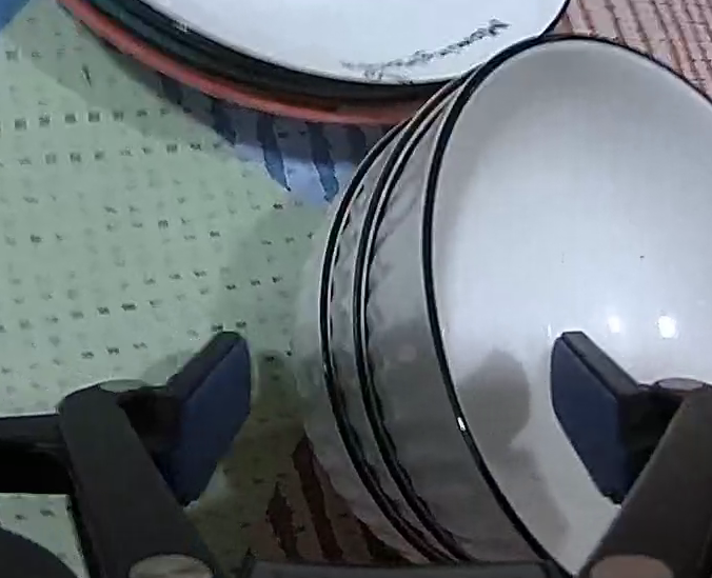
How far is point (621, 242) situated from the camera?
17.8 centimetres

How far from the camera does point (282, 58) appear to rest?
0.585 ft

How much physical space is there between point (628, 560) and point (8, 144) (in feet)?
0.572

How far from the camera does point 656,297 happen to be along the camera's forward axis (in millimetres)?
178

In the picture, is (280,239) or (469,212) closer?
(469,212)

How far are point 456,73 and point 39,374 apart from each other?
0.420 ft

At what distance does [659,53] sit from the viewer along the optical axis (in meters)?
0.322

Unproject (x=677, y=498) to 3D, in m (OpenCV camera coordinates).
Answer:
(0.033, 0.023, 0.075)

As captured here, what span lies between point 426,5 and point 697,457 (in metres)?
0.176

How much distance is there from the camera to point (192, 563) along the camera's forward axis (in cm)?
6.9

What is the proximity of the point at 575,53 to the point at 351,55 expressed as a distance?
0.212 feet

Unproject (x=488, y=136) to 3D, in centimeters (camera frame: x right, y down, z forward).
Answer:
(2.9, -3.3, 16.6)

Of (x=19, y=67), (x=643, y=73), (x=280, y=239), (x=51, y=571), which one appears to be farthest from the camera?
(x=280, y=239)

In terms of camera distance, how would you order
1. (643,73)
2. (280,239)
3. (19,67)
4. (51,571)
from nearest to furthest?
(51,571)
(643,73)
(19,67)
(280,239)

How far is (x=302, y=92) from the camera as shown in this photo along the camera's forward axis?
0.179 m

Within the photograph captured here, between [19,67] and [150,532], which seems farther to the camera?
[19,67]

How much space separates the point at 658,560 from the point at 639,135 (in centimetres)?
12.9

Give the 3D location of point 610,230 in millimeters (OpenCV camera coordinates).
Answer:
(59, -13, 178)

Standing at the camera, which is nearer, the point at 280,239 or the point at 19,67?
the point at 19,67

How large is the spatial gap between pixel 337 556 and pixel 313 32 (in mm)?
140

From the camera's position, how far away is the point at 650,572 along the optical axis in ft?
0.209

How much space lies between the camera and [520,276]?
172mm

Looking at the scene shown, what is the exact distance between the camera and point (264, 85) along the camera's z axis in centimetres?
17.7
